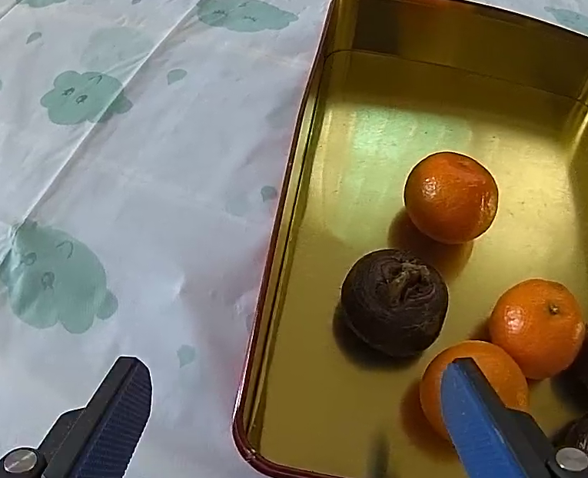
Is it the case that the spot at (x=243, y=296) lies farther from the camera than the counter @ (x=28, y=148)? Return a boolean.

False

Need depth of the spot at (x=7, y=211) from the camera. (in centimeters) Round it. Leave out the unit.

20

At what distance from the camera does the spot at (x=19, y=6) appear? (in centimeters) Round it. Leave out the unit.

31

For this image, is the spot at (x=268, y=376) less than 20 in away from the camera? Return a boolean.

True

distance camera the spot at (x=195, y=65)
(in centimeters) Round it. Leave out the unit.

26

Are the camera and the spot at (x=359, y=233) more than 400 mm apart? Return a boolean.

False

